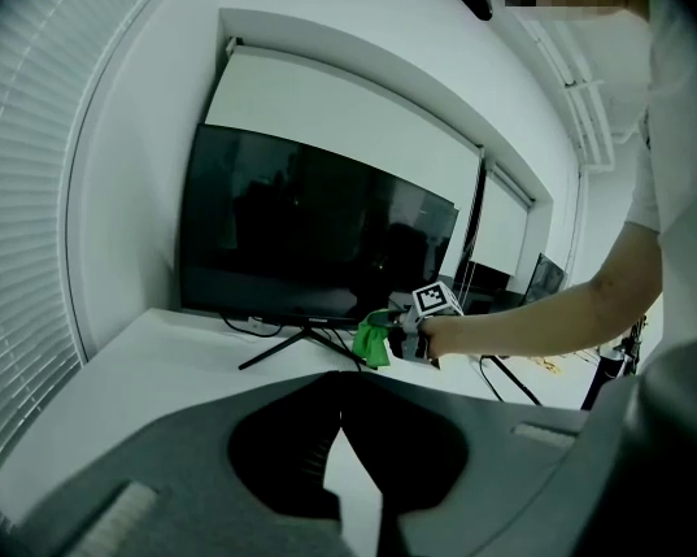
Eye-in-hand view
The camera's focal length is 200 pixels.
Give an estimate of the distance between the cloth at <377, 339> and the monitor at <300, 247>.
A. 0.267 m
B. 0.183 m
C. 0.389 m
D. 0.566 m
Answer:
A.
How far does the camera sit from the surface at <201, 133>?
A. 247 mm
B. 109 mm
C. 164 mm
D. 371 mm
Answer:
A.
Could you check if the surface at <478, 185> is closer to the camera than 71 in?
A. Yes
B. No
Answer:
A.
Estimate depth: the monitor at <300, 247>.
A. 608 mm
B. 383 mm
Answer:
B.
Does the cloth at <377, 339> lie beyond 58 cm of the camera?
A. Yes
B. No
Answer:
B.
